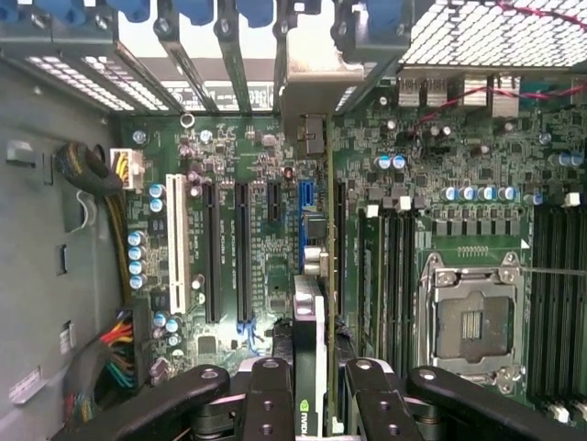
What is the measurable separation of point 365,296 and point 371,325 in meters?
0.02

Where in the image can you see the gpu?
(309, 308)

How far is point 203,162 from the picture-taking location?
23.2cm

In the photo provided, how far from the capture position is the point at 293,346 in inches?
5.09

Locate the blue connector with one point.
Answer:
(306, 197)

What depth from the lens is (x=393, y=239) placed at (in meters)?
0.24

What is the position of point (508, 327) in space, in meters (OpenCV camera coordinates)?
(0.152, 0.072, 0.252)

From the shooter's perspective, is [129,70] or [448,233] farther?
[448,233]

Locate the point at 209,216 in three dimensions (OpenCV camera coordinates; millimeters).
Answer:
(-53, -5, 230)

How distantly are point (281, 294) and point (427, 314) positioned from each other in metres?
0.10

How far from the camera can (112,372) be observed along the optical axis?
0.20m

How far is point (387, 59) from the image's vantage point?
0.449 ft

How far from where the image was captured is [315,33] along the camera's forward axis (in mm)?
124

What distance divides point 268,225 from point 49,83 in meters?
0.14

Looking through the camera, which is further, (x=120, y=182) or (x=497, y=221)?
(x=497, y=221)

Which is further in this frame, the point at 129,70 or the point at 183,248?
the point at 183,248

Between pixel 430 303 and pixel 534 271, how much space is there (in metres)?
0.08

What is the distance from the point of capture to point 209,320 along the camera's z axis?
0.772ft

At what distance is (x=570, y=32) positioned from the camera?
0.16m

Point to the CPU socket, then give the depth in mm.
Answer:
(472, 322), 249 mm
